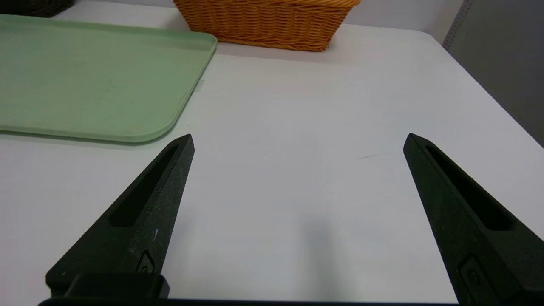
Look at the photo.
the spot at pixel (408, 218) range from camera: 21.7 cm.
closest between the spot at pixel (257, 265) and the spot at pixel (326, 208): The spot at pixel (257, 265).
depth to the spot at pixel (235, 274): 17.6 cm.
measured distance the spot at pixel (235, 274) to the spot at pixel (222, 47): 36.4 cm.
which nearer the spot at pixel (222, 47) vs the spot at pixel (350, 167): The spot at pixel (350, 167).
the spot at pixel (491, 32) camera range: 62.9 cm.
the spot at pixel (326, 208) to the spot at pixel (257, 265) dist: 7.1 cm.
distance between the spot at pixel (350, 167) and the spot at pixel (491, 32): 63.9 cm.
